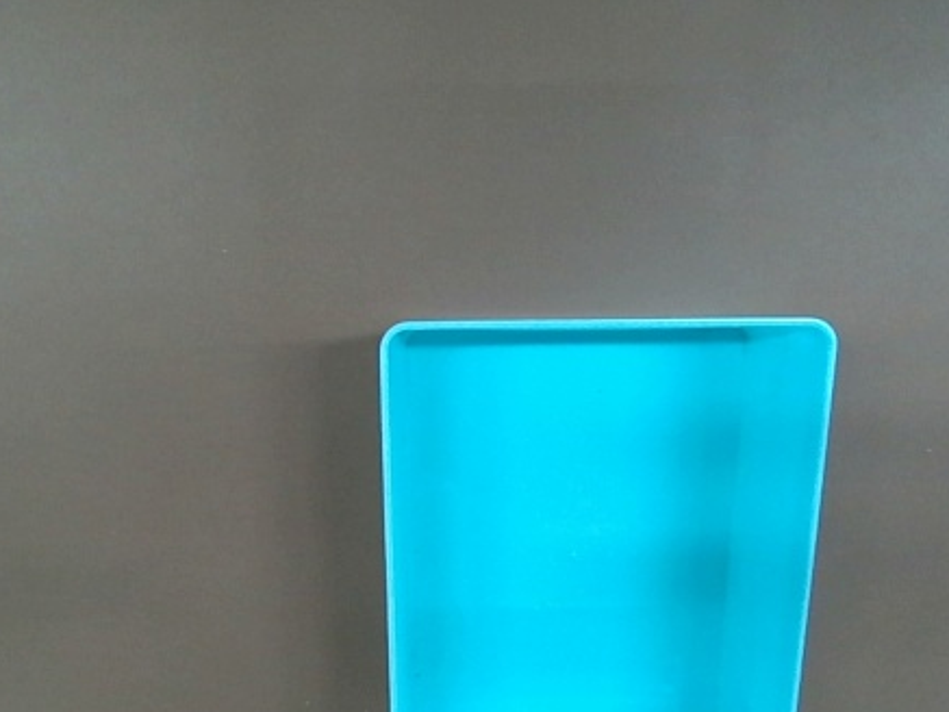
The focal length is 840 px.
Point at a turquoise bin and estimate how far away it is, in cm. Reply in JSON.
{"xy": [604, 485], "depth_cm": 56.0}
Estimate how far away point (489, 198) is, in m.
0.517
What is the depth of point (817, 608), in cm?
58.1
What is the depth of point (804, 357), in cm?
47.0
